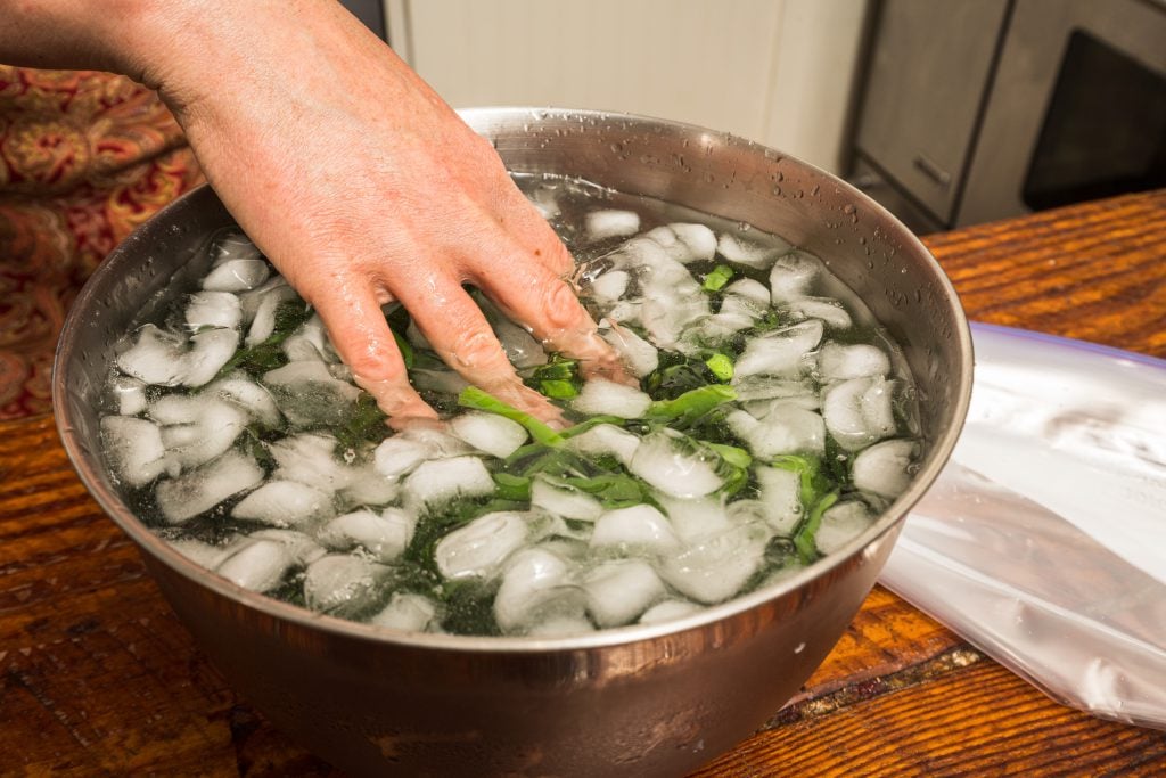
From the viewpoint of this shot, is the green leaf at 510,414 under 1000 mm away?
(A) Yes
(B) No
(A)
From the camera, how far is the bowl rim?
(A) 998 mm
(B) 475 mm
(B)
From where this photo was taken, how far away is the spot at 1111,466?
(A) 755 mm
(B) 1473 mm
(A)
In this picture, how far from the camera is the ice cube at 206,486?
(A) 1220 mm
(B) 598 mm
(C) 2489 mm
(D) 5076 mm
(B)
For this image, is the spot at 573,422 less than 340 mm away from the camera?
(A) Yes
(B) No
(B)
Distance of the spot at 639,465 from the lens?
(A) 1021 mm
(B) 602 mm
(B)
what depth is the spot at 662,540 at
(A) 813 mm
(B) 571 mm
(C) 281 mm
(D) 400 mm
(B)
Distance from the spot at 662,540 to the green leaf at 510,414?
(A) 47 mm
(B) 90 mm
(C) 25 mm
(B)
